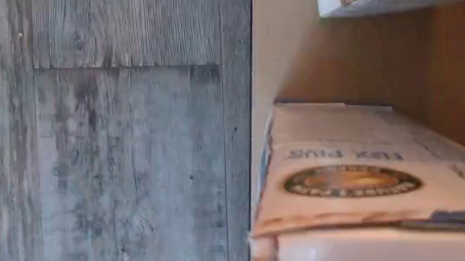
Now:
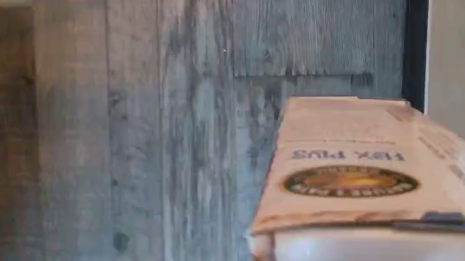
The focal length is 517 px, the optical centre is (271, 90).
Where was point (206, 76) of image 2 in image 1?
out of view
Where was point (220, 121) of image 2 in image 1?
[18, 128]
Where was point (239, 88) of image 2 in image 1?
[41, 84]
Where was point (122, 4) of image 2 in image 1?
out of view
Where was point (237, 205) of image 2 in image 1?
[42, 238]
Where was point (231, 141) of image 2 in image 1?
[32, 154]
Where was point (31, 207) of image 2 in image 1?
out of view
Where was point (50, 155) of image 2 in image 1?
out of view
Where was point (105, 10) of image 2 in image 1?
out of view
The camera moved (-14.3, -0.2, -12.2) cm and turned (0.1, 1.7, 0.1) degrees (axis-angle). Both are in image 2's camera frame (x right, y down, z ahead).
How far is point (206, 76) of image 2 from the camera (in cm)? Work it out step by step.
In image 1: out of view, so can't triangulate
Depth by eye ≈ 48.5 cm
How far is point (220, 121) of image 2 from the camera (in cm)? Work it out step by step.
In image 1: (18, 128)
Lens distortion: small
Without the rotation = (18, 128) rotated by (-0.1, -1.7, -0.1) degrees = (-1, 130)
Disparity in x = -1 - 220 = -221 px
Pixels from centre = -1 - 271 = -272 px
Depth = (focal length · move right - pixels from centre · move ahead) / disparity = (517 · (-14.3) - (-272) · (-12.2)) / (-221) = (-7393.1 - 3318.4) / (-221) = -10711.5 / (-221) = 48.5 cm
